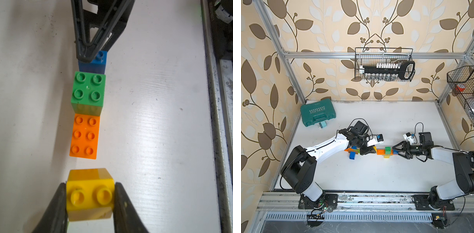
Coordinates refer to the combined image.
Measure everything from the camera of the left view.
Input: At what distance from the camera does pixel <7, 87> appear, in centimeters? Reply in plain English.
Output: About 19.2 centimetres.
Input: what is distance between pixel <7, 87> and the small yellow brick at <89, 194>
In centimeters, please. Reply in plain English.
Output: roughly 22.4 centimetres
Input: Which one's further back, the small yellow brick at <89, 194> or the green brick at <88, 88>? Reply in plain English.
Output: It would be the green brick.
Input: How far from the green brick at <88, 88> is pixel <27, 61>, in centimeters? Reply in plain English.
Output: I get 16.8 centimetres.
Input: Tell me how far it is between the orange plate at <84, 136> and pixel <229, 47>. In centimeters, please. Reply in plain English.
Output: Roughly 30.7 centimetres.
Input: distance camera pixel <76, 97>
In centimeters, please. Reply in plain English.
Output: I'd estimate 12.4 centimetres.
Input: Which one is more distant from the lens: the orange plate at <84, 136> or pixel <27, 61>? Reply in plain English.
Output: Looks like pixel <27, 61>.
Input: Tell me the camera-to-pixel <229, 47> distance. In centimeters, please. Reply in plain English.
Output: It's 28.1 centimetres away.
